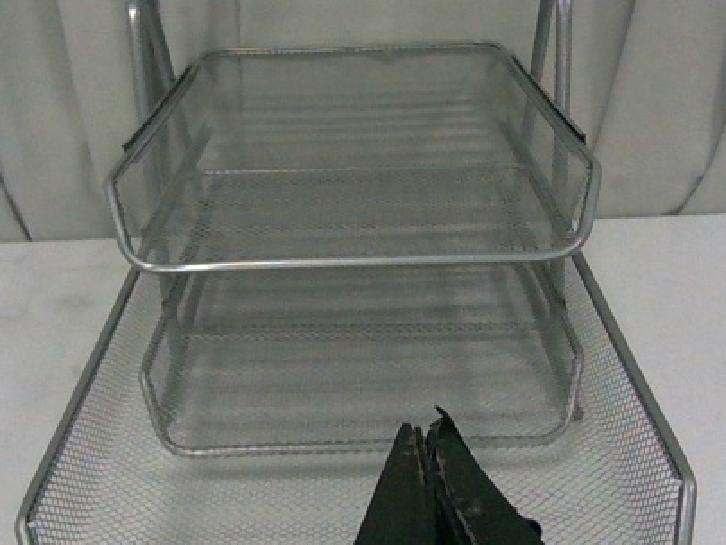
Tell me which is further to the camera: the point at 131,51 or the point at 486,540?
the point at 131,51

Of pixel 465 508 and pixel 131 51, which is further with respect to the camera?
pixel 131 51

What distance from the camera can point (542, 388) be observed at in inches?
20.96

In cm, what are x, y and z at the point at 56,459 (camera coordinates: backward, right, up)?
(-29.3, -12.8, -7.9)

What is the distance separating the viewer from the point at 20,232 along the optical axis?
2.365 feet

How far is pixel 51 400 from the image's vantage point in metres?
0.526

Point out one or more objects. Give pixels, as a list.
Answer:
- rack [354,260]

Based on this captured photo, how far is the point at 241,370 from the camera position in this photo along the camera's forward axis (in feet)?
1.804

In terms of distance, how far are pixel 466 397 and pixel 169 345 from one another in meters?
0.221

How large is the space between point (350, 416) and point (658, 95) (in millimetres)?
426

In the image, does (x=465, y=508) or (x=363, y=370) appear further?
(x=363, y=370)

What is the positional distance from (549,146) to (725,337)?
0.233 meters

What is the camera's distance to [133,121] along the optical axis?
0.636 m

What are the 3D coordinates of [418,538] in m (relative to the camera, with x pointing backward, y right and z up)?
(-0.075, 0.006, -0.028)

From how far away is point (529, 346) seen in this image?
576 mm

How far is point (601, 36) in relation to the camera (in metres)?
0.655

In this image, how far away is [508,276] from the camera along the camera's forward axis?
0.662 metres

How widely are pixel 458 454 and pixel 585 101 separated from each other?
0.657 meters
